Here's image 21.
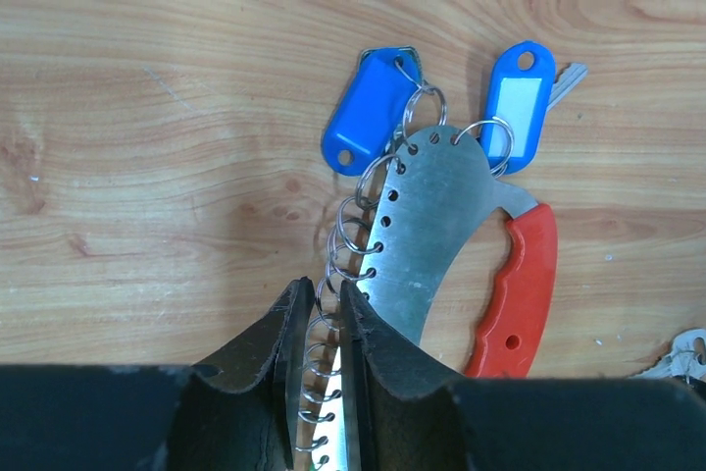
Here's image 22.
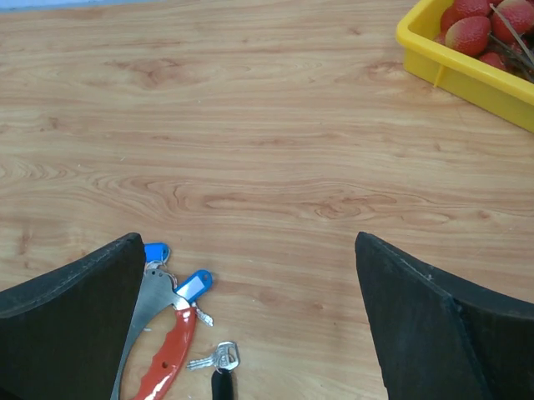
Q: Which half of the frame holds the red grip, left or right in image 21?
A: right
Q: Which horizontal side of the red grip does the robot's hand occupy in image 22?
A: right
